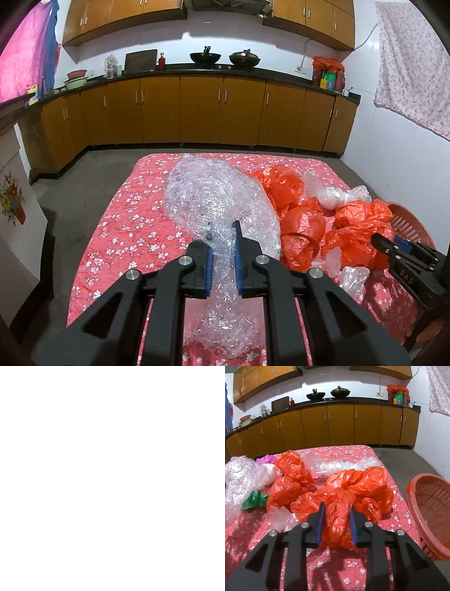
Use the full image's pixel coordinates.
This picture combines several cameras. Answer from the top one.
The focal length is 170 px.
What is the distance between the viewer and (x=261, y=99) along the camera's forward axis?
142.6 cm

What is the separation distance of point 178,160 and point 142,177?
106mm

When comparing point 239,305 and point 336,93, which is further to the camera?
point 336,93

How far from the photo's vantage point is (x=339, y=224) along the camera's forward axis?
0.236m

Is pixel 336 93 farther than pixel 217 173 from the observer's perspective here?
Yes

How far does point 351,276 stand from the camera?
5.50 inches

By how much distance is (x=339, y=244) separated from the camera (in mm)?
183

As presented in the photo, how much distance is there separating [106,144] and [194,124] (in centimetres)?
101.7

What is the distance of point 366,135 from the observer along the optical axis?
136.0 centimetres

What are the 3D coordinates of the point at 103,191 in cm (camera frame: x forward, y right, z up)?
(104.7, -89.7, -6.7)

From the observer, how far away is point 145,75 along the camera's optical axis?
120.8cm

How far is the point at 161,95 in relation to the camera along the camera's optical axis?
134.0cm

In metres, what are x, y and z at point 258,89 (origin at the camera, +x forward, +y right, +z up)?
(1.371, 0.297, 0.833)

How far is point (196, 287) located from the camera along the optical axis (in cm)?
6.3

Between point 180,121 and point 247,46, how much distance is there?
1217 millimetres

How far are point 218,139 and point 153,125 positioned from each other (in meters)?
0.646

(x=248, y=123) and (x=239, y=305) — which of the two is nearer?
(x=239, y=305)
